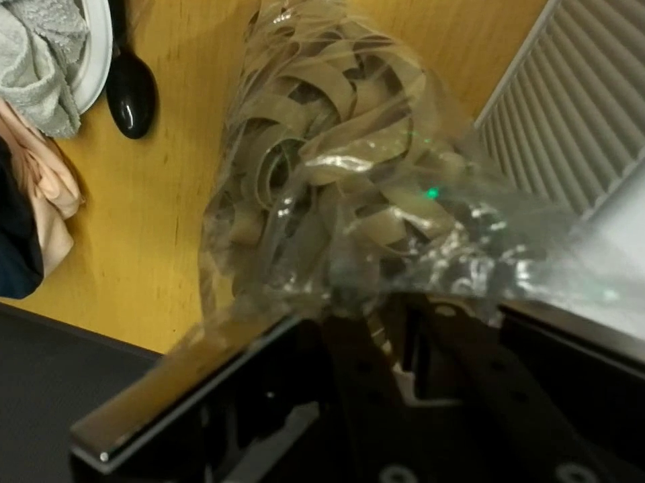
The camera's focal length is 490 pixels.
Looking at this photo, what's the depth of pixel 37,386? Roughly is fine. 48 cm
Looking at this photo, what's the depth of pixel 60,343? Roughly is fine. 51 cm
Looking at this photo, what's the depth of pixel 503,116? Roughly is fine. 27 cm
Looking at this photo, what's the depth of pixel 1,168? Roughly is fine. 32 cm
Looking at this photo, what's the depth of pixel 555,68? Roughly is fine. 23 cm
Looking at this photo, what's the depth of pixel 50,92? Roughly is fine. 30 cm
